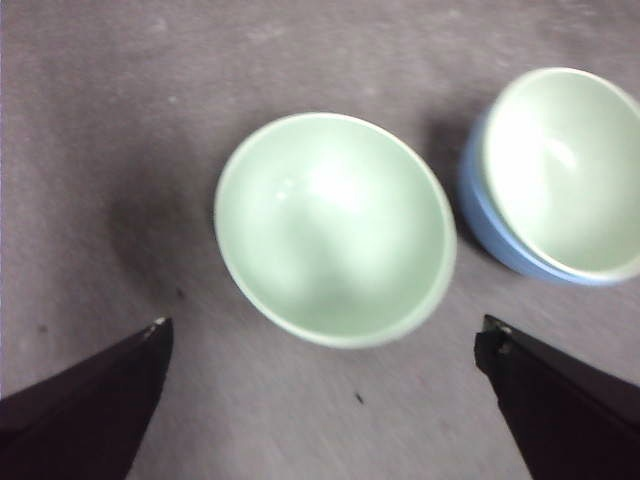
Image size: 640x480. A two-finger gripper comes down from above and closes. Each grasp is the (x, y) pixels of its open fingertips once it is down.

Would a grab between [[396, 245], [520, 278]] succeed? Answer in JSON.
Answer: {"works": false, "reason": "blocked"}

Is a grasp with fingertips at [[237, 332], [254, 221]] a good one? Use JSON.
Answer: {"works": false, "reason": "slips"}

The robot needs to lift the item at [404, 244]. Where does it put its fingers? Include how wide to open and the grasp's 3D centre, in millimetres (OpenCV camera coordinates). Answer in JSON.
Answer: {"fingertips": [[326, 389], [327, 252]], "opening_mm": 80, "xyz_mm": [0, 45, 264]}

